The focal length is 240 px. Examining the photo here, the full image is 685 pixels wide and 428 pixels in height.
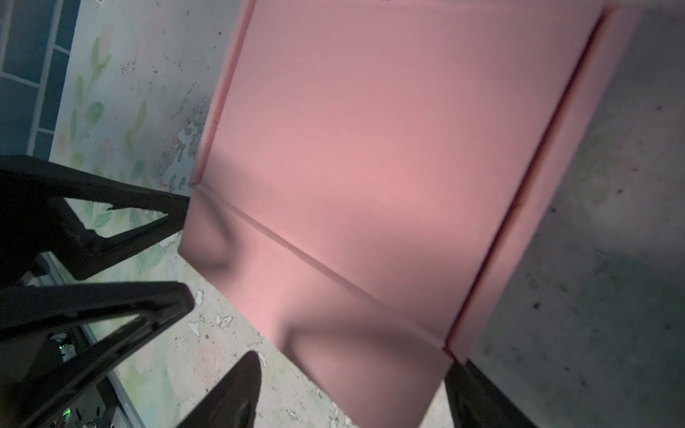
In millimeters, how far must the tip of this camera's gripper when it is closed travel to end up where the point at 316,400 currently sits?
76

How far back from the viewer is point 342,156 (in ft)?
0.302

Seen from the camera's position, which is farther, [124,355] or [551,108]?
[124,355]

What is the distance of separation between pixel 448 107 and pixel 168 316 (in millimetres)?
130

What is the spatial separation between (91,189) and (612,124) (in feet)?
0.769

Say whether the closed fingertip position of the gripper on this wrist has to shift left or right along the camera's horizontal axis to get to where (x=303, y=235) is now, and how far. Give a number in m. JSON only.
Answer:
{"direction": "left", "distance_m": 0.017}

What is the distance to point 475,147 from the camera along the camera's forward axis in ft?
0.239

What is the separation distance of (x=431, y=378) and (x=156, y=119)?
30.7 centimetres

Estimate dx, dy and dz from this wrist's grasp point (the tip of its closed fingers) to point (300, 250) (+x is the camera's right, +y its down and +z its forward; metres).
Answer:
(-0.019, -0.040, 0.005)

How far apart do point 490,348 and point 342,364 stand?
2.72 inches

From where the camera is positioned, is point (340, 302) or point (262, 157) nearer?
point (340, 302)

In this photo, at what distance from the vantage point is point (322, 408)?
146 millimetres

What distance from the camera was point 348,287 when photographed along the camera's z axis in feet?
0.293

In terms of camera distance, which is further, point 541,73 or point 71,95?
point 71,95

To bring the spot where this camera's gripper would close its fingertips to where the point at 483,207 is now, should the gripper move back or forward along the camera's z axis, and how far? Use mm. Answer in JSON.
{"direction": "back", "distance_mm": 23}

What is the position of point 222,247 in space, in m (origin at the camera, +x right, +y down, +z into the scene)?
(-0.062, 0.011, 0.120)

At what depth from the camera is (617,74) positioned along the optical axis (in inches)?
3.68

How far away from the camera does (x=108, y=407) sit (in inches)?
9.82

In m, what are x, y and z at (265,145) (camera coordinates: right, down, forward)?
(-0.038, -0.033, 0.110)

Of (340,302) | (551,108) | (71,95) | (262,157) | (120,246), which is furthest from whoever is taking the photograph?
(71,95)

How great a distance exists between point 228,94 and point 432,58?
0.100 m

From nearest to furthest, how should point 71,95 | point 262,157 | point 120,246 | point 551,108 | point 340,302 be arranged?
1. point 551,108
2. point 340,302
3. point 262,157
4. point 120,246
5. point 71,95

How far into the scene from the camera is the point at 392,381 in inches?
3.21

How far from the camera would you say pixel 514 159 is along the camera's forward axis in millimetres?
69

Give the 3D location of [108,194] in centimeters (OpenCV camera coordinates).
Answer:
(-12.4, -1.4, 12.5)

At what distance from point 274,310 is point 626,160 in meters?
0.150

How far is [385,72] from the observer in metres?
0.086
